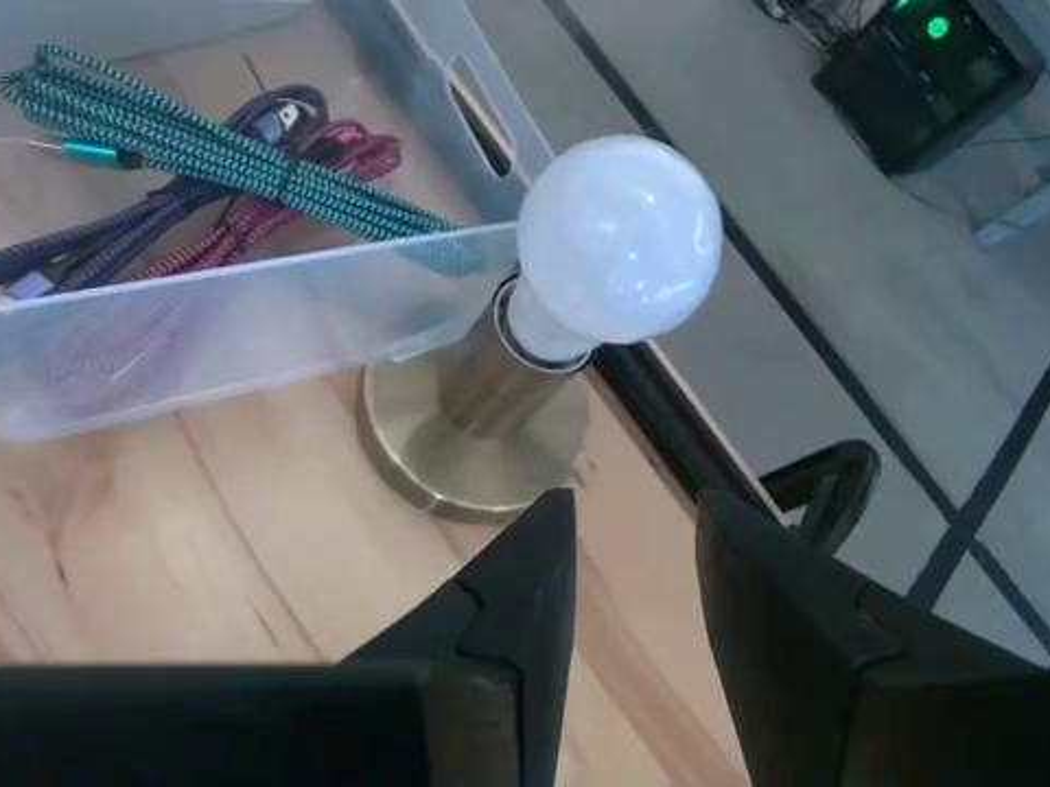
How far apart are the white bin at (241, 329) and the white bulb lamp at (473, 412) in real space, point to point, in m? The distance is about 0.089 m.
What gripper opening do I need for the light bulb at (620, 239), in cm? Close to 5.6 cm.
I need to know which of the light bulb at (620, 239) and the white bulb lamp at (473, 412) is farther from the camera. The white bulb lamp, by depth.
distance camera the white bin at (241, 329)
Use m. That's 0.211 m.
